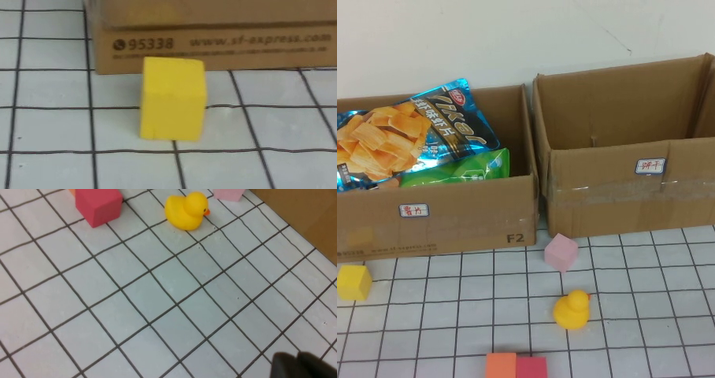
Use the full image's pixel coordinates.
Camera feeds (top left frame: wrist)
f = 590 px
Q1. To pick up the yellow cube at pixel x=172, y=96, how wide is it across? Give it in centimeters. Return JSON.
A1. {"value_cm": 3.7}

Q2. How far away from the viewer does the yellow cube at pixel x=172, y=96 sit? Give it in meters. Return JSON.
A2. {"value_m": 0.336}

